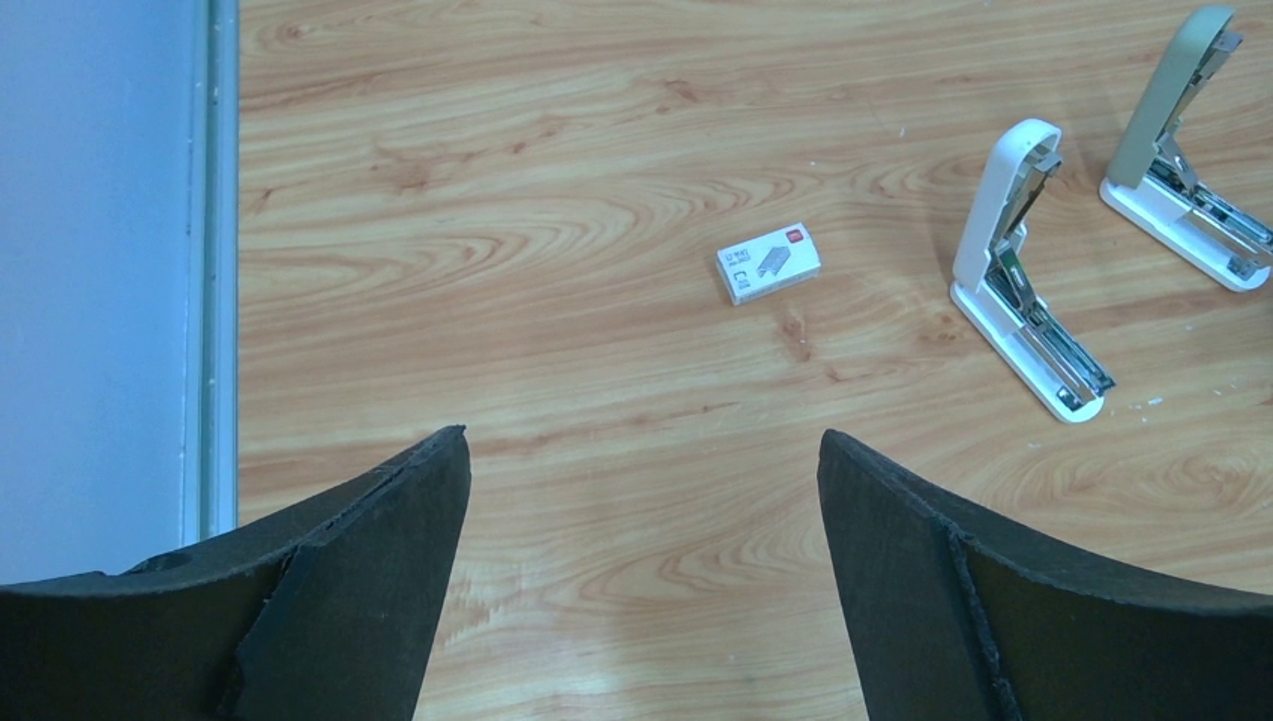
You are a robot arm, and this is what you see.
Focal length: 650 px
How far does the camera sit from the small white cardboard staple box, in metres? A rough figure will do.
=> Around 0.37 m.
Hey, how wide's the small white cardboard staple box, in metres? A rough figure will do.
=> About 0.03 m, judging by the image.
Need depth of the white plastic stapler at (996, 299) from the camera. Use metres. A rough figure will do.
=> Roughly 0.36 m from the viewpoint.
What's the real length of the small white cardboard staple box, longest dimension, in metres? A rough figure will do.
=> It's 0.06 m long.
